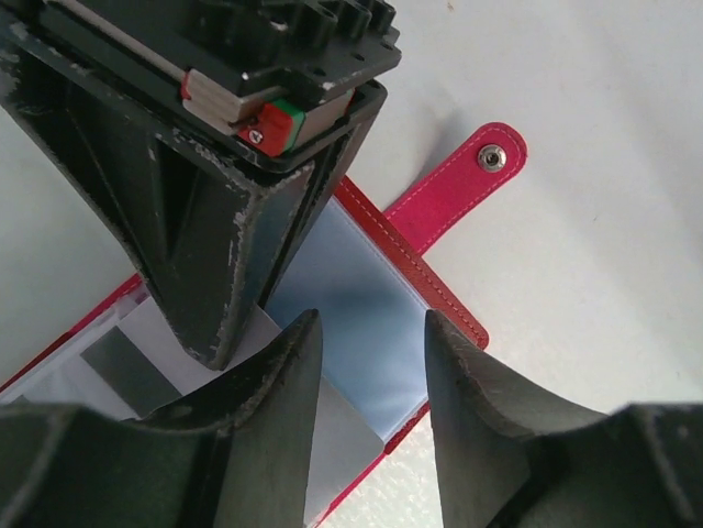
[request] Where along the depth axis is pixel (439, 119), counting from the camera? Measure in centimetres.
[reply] 18.4 cm
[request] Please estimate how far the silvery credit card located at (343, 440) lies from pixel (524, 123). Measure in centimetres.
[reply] 14.2 cm
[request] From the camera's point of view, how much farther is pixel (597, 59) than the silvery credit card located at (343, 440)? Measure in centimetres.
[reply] 4.6 cm
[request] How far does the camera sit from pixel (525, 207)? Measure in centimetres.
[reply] 18.8 cm
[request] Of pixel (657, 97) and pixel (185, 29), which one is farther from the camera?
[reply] pixel (657, 97)
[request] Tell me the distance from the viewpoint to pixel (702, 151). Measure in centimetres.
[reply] 20.7 cm
